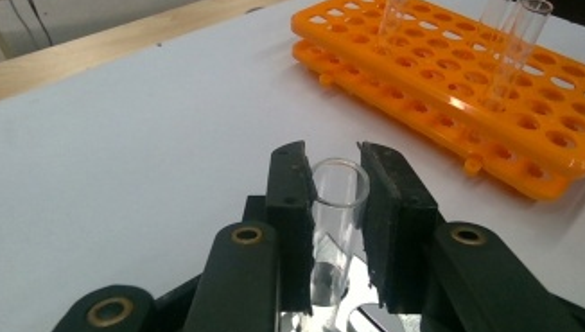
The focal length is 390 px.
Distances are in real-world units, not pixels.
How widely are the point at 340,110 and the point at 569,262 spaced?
0.188 meters

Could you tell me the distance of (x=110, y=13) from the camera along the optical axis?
184.0cm

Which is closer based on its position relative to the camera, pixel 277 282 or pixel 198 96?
pixel 277 282

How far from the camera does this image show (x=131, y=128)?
0.299 m

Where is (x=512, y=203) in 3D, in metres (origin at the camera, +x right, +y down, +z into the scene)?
(0.147, 0.025, 0.259)

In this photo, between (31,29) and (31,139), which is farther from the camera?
(31,29)

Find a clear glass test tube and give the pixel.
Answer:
[336, 223]

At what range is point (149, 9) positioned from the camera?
1.886 metres

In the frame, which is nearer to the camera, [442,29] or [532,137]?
[532,137]

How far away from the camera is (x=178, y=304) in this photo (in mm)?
69

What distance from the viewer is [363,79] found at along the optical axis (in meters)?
0.317

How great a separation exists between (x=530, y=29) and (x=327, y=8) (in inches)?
7.13

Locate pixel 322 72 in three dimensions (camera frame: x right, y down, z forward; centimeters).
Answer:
(2.5, -7.9, 33.2)

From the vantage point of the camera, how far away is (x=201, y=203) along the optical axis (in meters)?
0.250

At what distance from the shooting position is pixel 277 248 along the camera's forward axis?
7.0 centimetres

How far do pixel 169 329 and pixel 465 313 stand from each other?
49mm

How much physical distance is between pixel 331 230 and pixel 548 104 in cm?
23.9

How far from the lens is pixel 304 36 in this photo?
32.7 cm
